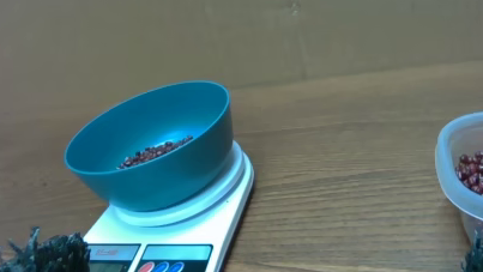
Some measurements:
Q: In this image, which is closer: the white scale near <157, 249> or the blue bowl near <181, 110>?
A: I'd say the white scale.
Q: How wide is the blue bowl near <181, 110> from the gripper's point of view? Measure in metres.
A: Something like 0.137 metres.
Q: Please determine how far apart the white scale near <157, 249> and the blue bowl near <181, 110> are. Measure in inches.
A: Close to 6.9 inches.
